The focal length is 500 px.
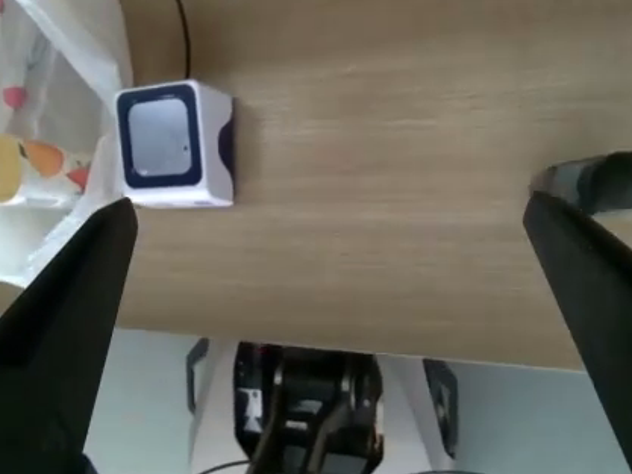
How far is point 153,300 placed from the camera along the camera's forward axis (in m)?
0.494

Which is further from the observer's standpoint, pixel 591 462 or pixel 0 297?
pixel 591 462

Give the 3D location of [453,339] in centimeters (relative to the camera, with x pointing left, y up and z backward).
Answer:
(-11.4, -8.6, -41.8)

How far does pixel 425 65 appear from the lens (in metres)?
0.419

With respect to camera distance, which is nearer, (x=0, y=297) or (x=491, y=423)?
(x=0, y=297)

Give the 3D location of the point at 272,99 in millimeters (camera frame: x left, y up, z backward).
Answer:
(41, 128, -458)

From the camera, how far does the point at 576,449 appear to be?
44.36 inches

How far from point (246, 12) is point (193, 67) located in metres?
0.073

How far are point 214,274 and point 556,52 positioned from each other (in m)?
0.347

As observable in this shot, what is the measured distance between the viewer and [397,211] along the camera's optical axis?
0.425 metres

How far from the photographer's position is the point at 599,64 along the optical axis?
382mm

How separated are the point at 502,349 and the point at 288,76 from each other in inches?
11.82

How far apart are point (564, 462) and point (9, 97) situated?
1269 millimetres

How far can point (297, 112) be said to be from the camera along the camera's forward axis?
45.0 centimetres

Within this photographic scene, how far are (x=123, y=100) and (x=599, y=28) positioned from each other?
0.391 metres

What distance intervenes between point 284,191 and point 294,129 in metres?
0.058

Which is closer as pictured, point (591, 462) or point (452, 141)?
point (452, 141)

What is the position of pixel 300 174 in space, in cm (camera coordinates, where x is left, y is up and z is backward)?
(1.4, 5.7, -45.0)

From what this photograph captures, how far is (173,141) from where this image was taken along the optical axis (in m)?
0.426

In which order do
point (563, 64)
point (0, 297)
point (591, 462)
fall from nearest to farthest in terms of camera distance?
point (563, 64)
point (0, 297)
point (591, 462)

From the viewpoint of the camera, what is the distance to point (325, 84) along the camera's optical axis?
0.443 metres

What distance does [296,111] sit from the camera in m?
0.451

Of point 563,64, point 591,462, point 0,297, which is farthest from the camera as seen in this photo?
point 591,462
